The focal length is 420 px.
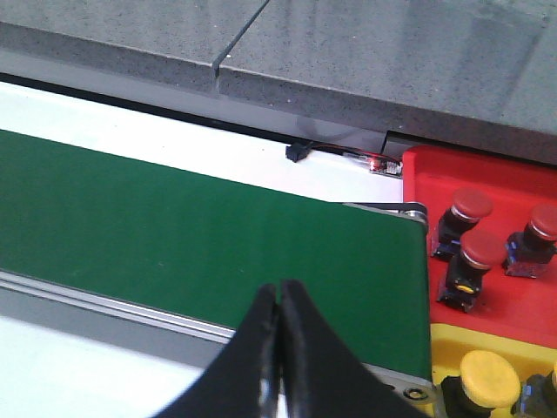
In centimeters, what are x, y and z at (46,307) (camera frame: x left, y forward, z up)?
(20.5, 37.6, -9.4)

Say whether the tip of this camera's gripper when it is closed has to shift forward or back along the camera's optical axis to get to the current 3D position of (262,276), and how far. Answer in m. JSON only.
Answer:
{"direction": "forward", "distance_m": 0.218}

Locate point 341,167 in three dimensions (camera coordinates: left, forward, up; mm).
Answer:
(-78, 557, 42)

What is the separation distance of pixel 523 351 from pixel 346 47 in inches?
16.87

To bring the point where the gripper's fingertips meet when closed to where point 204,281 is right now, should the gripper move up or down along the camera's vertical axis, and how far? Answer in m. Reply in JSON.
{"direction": "down", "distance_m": 0.031}

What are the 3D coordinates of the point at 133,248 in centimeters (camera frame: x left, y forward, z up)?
(11.8, 34.2, -3.9)

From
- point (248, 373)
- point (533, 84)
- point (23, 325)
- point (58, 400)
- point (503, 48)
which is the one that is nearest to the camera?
point (248, 373)

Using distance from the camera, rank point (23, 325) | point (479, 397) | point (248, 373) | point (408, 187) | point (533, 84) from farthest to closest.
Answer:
point (533, 84) > point (408, 187) > point (23, 325) > point (479, 397) > point (248, 373)

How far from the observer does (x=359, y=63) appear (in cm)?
56.1

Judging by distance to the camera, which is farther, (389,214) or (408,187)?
(408,187)

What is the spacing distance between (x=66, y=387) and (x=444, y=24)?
0.704 m

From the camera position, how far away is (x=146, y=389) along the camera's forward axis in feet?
1.091

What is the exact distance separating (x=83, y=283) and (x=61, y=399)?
0.296ft

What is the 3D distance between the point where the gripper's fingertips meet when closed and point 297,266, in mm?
229

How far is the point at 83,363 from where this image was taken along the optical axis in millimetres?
343

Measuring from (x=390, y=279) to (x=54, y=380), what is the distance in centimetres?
27.3

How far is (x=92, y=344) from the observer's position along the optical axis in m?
0.355

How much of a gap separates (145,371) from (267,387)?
0.312 meters

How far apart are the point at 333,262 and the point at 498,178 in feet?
0.993

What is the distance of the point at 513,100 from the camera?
0.524 meters

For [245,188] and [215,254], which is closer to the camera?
[215,254]

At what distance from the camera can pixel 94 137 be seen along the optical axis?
552 mm

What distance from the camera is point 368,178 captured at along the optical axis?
54.6 centimetres

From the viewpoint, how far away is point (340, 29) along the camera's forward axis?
2.100ft

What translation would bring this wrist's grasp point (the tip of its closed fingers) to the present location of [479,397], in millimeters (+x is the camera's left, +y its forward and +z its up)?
(-126, 157, -94)

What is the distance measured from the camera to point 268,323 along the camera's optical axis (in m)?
0.090
